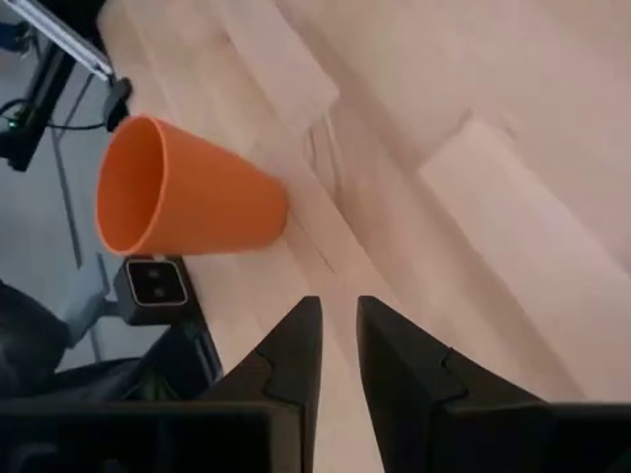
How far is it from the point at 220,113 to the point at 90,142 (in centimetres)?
243.0

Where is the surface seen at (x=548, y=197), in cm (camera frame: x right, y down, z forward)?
(10.3, -1.7, 19.1)

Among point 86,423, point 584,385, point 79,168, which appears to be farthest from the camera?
point 79,168

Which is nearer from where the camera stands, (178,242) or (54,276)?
(178,242)

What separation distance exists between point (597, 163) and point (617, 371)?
0.084m

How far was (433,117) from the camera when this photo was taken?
231 mm

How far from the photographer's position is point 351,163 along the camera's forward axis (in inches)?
10.27

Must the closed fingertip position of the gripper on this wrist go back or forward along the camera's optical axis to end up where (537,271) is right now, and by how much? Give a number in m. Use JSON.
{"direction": "forward", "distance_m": 0.081}

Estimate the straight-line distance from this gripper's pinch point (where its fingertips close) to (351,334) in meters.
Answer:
0.142

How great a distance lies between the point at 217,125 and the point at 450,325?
0.244 metres

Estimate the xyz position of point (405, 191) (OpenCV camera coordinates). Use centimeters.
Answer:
(4.9, -2.5, 23.6)

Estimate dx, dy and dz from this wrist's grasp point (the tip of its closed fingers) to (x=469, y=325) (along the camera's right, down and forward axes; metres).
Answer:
(0.066, 0.023, 0.096)

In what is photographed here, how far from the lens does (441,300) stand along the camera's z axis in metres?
0.216

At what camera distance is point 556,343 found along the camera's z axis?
0.598 ft

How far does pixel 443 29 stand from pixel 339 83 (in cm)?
6.9

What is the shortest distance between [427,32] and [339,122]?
7.1cm

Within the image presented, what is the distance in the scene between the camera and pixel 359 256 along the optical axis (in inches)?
9.81

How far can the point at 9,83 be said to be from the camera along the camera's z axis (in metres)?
3.185

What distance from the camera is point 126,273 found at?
0.315 meters

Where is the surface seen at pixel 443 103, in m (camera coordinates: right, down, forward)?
(0.068, -0.070, 0.228)

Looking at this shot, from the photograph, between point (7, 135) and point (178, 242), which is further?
point (7, 135)

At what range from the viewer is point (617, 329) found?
0.170 metres

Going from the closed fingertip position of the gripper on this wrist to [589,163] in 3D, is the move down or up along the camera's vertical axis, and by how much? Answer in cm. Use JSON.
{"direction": "up", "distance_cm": 5.0}

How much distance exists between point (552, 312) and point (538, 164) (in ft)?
0.215

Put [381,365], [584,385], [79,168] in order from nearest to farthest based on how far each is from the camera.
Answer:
[381,365], [584,385], [79,168]

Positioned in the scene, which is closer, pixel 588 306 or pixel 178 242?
pixel 588 306

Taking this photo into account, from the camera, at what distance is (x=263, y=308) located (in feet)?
0.960
